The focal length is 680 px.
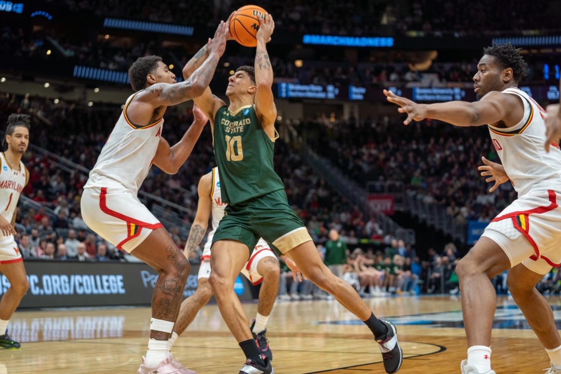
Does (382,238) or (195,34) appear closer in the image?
(382,238)

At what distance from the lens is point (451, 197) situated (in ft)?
98.5

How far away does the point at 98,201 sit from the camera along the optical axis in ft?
18.0

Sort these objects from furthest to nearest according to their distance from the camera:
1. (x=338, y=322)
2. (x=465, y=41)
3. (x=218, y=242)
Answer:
1. (x=465, y=41)
2. (x=338, y=322)
3. (x=218, y=242)

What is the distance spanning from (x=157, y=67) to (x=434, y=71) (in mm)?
32730

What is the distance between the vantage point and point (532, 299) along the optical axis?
5.07 m

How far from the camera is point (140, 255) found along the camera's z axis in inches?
218

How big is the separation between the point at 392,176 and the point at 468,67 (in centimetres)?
908

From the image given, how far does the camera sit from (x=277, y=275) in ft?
23.2

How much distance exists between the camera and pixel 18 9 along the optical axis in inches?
1083

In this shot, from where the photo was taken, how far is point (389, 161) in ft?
110

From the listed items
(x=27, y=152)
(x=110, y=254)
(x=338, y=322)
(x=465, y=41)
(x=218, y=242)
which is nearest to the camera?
(x=218, y=242)

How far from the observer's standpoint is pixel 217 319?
1249cm

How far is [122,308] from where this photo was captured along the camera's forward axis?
1532 cm

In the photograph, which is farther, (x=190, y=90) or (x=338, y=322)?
(x=338, y=322)

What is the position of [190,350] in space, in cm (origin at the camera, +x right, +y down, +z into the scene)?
(-101, 183, 755)

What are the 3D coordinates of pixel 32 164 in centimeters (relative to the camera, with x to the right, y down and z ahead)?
(-842, -75, 2289)

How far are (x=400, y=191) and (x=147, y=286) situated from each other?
16822 millimetres

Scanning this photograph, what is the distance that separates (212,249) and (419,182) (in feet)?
88.9

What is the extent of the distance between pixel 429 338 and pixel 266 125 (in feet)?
14.2

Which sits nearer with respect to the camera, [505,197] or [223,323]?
[223,323]

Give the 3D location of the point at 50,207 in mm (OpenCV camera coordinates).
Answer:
(-6974, 616, 20469)

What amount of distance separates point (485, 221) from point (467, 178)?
5086mm
